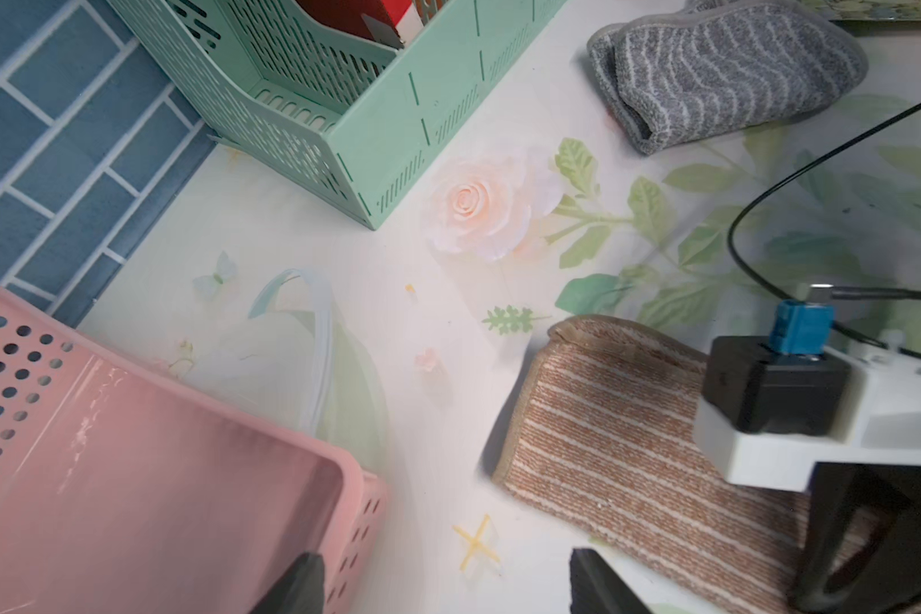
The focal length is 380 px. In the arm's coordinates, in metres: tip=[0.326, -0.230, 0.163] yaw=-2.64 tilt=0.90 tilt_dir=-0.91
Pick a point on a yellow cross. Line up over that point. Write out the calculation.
Yellow cross: at (472, 539)
Where the gripper would land: (503, 525)
Error right in the picture ≈ -0.019 m
Error up in the picture ≈ -0.006 m
Picture right, in the arm's axes = (cos(yaw), sin(yaw)) = (cos(-2.64), sin(-2.64)) = (-0.877, -0.481)
Picture up, in the arm's axes = (-sin(yaw), cos(yaw)) = (0.481, -0.877)
Move = error right * picture right + error up * picture up = -0.019 * (-0.877, -0.481) + (-0.006) * (0.481, -0.877) = (0.014, 0.014) m
New position = tip + move = (0.326, -0.230) + (0.014, 0.014) = (0.340, -0.216) m
Length of the move = sqrt(0.014^2 + 0.014^2) = 0.01980 m
Lined up before the move (within 0.02 m)? 0.01980 < 0.02, so yes
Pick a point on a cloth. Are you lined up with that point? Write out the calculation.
Cloth: at (730, 64)
Where the gripper would land: (503, 525)
Error right in the picture ≈ 0.192 m
Error up in the picture ≈ 0.294 m
Picture right, in the arm's axes = (cos(yaw), sin(yaw)) = (cos(-2.64), sin(-2.64)) = (-0.877, -0.481)
Picture up, in the arm's axes = (-sin(yaw), cos(yaw)) = (0.481, -0.877)
Move = error right * picture right + error up * picture up = 0.192 * (-0.877, -0.481) + 0.294 * (0.481, -0.877) = (-0.027, -0.350) m
New position = tip + move = (0.326, -0.230) + (-0.027, -0.350) = (0.299, -0.580) m
Length of the move = sqrt((-0.027)^2 + (-0.350)^2) = 0.351 m
Lined up (within 0.02 m)? 0.351 >= 0.02, so no
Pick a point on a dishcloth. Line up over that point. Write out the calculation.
Dishcloth: at (601, 459)
Where the gripper would land: (503, 525)
Error right in the picture ≈ 0.061 m
Error up in the picture ≈ 0.034 m
Picture right, in the arm's axes = (cos(yaw), sin(yaw)) = (cos(-2.64), sin(-2.64)) = (-0.877, -0.481)
Picture up, in the arm's axes = (-sin(yaw), cos(yaw)) = (0.481, -0.877)
Move = error right * picture right + error up * picture up = 0.061 * (-0.877, -0.481) + 0.034 * (0.481, -0.877) = (-0.037, -0.059) m
New position = tip + move = (0.326, -0.230) + (-0.037, -0.059) = (0.289, -0.289) m
Length of the move = sqrt((-0.037)^2 + (-0.059)^2) = 0.070 m
Lined up before the move (within 0.02 m)? 0.070 >= 0.02, so no
